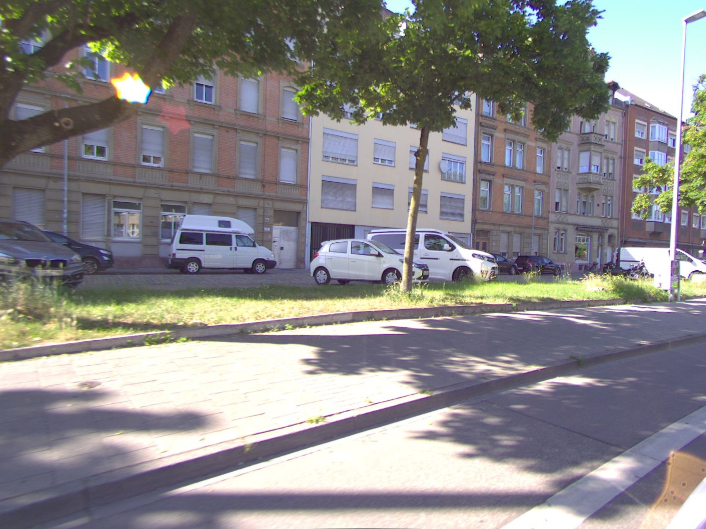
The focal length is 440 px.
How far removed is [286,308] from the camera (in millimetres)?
7644

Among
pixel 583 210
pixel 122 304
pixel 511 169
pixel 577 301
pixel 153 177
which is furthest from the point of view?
pixel 583 210

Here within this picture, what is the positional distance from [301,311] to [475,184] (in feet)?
91.9

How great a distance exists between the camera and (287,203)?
24978 mm

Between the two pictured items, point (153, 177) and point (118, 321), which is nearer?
point (118, 321)

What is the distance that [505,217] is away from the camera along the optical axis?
34.6 metres

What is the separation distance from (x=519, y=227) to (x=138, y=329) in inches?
1345

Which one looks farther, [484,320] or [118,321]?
[484,320]

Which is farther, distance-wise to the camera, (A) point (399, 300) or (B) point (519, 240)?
(B) point (519, 240)

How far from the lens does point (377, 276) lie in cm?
1312

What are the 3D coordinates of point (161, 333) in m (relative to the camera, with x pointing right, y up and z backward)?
(-2.48, -0.86, -5.78)

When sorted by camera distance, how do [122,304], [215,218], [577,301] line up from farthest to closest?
[215,218] → [577,301] → [122,304]

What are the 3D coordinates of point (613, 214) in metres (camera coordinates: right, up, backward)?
(25.09, 4.57, -41.27)

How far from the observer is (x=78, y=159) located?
1988 cm

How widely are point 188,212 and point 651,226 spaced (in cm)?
4555

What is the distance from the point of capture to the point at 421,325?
7.63m

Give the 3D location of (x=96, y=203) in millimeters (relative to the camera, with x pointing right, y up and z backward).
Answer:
(-11768, 2717, -20526)

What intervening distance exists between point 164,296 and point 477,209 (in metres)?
28.1

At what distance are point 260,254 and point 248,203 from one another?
468 cm

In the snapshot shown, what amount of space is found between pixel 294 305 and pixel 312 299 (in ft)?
2.99

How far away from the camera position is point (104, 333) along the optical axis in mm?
5628

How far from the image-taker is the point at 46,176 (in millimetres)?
19301

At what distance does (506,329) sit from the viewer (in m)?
7.62
